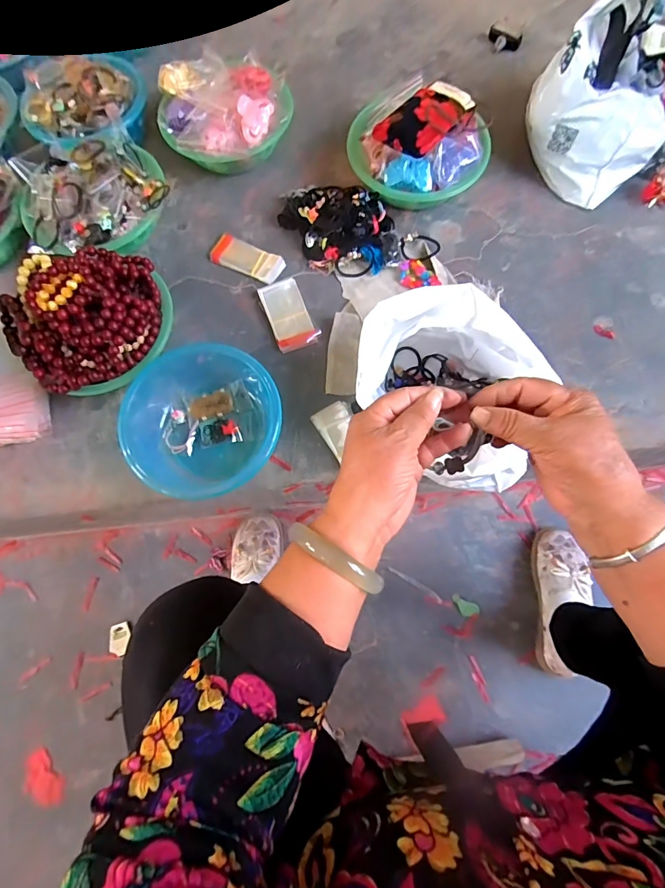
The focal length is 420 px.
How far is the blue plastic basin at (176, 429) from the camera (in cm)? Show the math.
Endpoints: (117, 421), (282, 421)
True size ~ 24.5 cm
Size in pixels = 282 - 117 = 165 px
Depth = focal length * true size / size in pixels = 420 * 24.5 / 165 = 62.4 cm
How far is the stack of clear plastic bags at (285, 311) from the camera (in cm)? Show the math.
Endpoints: (276, 282), (302, 348)
True size ~ 11.7 cm
Size in pixels = sqrt((302 - 276)**2 + (348 - 282)**2) = 71 px
Depth = focal length * true size / size in pixels = 420 * 11.7 / 71 = 69.2 cm
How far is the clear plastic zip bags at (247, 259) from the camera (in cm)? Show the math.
Endpoints: (213, 245), (281, 274)
True size ~ 12.8 cm
Size in pixels = sqrt((281 - 213)**2 + (274 - 245)**2) = 74 px
Depth = focal length * true size / size in pixels = 420 * 12.8 / 74 = 72.6 cm
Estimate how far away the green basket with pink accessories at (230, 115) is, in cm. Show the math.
Endpoints: (157, 113), (293, 113)
True size ~ 25.1 cm
Size in pixels = 293 - 157 = 136 px
Depth = focal length * true size / size in pixels = 420 * 25.1 / 136 = 77.5 cm
